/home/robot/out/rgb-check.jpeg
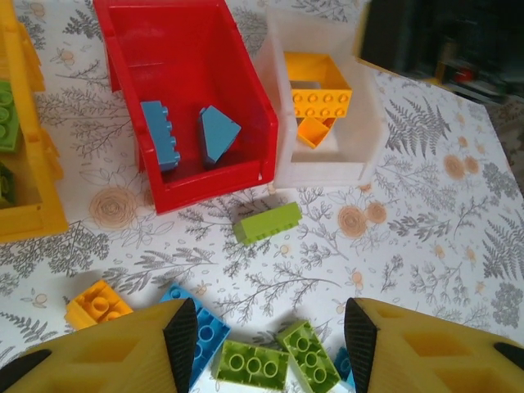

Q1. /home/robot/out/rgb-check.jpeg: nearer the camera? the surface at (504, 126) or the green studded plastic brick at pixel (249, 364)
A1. The green studded plastic brick at pixel (249, 364).

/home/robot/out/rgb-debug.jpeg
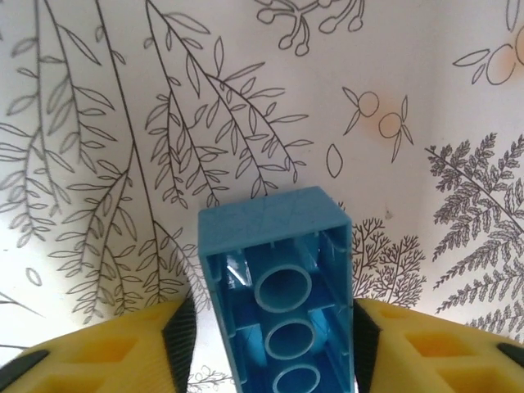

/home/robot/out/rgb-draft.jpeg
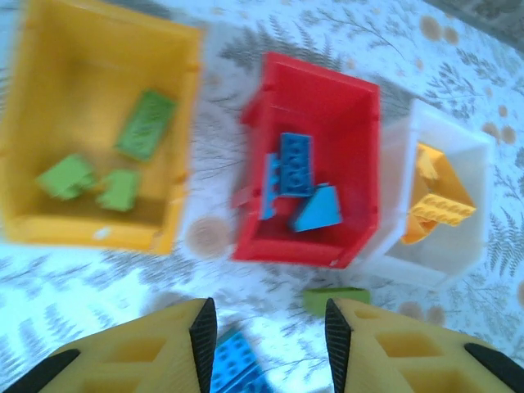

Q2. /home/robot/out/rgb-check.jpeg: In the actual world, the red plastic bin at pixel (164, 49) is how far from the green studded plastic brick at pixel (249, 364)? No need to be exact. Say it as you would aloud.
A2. Thirty-two centimetres.

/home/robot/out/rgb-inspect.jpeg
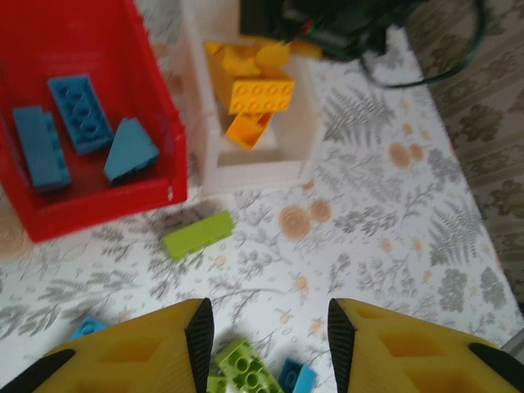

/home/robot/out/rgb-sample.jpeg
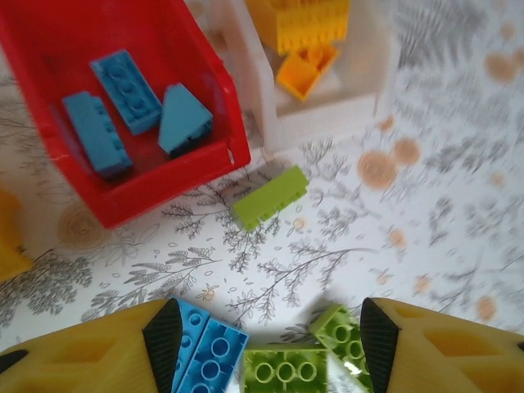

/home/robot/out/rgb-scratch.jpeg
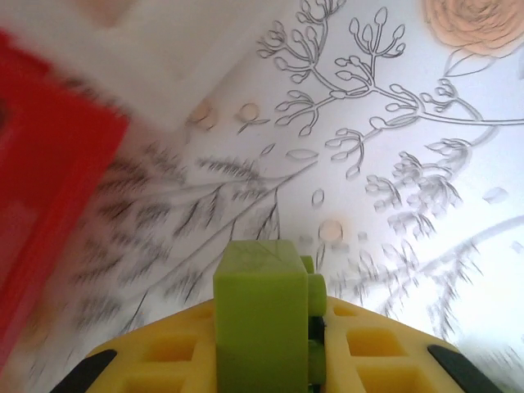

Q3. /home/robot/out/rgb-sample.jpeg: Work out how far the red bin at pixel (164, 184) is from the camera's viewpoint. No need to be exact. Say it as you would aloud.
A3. Twenty-three centimetres.

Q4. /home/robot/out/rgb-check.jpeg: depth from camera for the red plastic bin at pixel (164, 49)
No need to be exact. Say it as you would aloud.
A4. Thirty-three centimetres.

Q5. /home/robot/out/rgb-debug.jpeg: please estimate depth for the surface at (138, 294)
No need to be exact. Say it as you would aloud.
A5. Nine centimetres.

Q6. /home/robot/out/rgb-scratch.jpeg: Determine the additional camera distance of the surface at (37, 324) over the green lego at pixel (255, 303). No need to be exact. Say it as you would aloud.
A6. Seven centimetres.

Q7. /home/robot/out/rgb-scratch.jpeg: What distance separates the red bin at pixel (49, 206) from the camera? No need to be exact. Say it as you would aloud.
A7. Ten centimetres.

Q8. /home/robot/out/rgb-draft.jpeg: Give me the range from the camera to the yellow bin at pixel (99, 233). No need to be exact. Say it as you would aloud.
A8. Twenty-four centimetres.

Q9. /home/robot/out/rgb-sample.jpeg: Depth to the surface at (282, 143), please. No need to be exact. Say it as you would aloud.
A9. Twenty-six centimetres.

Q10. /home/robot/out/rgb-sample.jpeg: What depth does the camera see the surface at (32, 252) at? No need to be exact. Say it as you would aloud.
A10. Twenty-four centimetres.

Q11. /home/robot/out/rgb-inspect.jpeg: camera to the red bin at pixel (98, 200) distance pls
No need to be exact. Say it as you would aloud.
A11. Twenty-four centimetres.

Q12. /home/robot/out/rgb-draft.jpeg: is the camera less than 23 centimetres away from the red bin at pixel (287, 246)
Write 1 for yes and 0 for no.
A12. 0

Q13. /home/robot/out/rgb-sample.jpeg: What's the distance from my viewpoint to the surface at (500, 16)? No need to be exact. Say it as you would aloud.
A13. Thirty-nine centimetres.

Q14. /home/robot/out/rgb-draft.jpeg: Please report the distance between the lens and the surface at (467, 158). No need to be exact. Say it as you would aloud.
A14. Thirty-seven centimetres.

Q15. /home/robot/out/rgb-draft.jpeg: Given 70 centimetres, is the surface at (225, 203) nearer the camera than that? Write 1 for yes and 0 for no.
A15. 1

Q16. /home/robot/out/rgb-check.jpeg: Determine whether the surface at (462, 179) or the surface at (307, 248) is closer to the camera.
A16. The surface at (307, 248).

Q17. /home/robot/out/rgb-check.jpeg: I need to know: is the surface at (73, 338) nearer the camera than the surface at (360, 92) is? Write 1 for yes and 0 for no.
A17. 1

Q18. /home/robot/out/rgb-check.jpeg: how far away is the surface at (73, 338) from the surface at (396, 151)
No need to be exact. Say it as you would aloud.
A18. Forty-five centimetres.

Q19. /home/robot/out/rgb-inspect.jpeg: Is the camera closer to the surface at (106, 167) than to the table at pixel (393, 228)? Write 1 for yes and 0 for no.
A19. 1

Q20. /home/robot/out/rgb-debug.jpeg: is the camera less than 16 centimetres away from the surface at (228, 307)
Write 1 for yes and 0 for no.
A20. 1

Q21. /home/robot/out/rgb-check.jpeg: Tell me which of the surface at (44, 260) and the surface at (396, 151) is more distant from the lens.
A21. The surface at (396, 151).

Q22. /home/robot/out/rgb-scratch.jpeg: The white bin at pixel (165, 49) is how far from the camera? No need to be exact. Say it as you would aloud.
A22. Eight centimetres.

